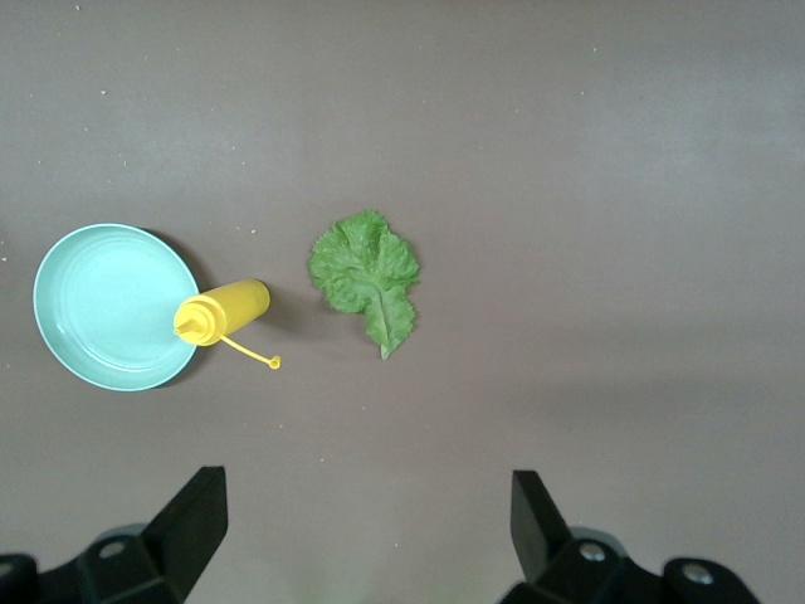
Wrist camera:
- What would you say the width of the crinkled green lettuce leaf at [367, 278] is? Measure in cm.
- ~14.5 centimetres
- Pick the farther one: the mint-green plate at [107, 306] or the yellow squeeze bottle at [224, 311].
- the mint-green plate
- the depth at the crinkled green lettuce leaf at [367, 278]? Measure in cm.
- ~55.8 centimetres
